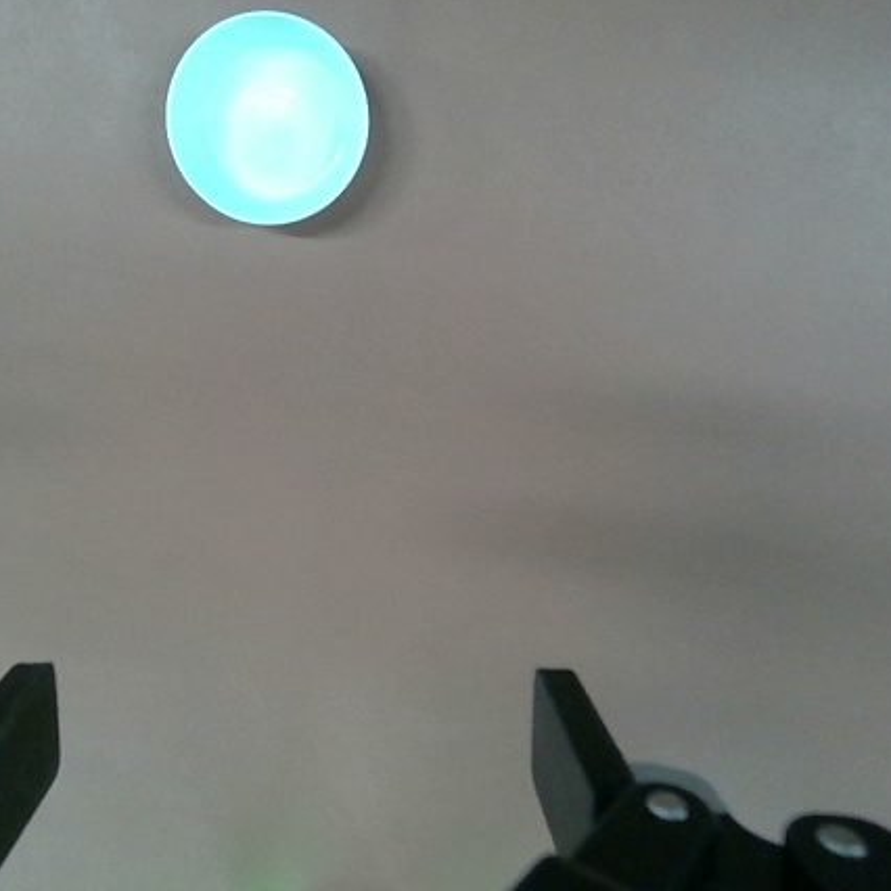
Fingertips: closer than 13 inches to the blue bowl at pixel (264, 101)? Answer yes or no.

no

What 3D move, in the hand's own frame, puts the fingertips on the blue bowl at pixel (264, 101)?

left 1.7 inches, up 7.9 inches, forward 14.4 inches

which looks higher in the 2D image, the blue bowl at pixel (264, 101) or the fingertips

the blue bowl at pixel (264, 101)

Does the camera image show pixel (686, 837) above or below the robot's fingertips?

below

